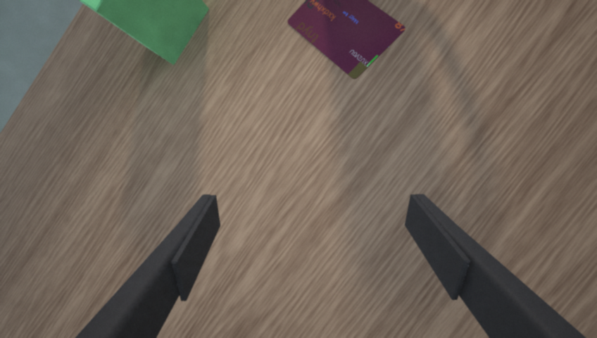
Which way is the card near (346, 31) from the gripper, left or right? right
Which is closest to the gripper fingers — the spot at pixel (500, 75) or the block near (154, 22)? the spot at pixel (500, 75)
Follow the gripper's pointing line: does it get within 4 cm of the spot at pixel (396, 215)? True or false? false
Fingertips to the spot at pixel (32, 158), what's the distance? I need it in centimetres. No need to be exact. 38 cm
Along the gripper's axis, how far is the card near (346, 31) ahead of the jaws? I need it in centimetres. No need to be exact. 15 cm
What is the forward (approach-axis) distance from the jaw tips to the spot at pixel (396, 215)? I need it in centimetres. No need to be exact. 6 cm
